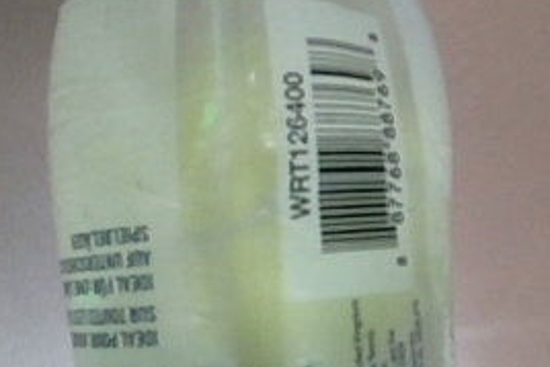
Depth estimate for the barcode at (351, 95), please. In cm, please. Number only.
11.9
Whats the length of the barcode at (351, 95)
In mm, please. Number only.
31
